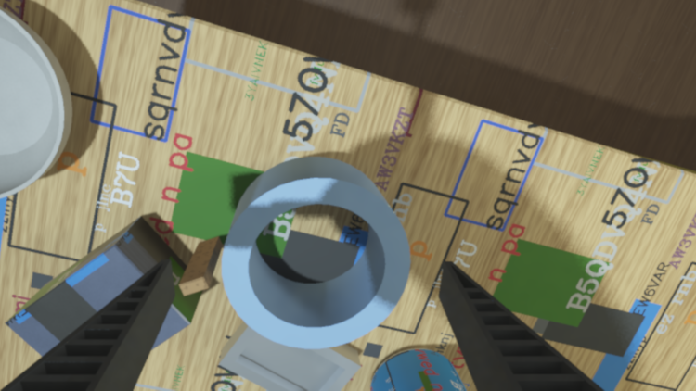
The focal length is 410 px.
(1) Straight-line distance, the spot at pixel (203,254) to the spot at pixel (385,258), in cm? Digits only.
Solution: 10.8
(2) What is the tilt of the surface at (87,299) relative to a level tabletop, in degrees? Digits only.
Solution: 0
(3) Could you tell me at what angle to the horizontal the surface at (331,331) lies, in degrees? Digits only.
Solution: 1
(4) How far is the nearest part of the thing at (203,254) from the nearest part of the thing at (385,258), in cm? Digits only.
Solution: 0.7
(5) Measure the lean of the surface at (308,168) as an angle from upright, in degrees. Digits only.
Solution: 0
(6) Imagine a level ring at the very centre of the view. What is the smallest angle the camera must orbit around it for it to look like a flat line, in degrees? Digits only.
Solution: 69
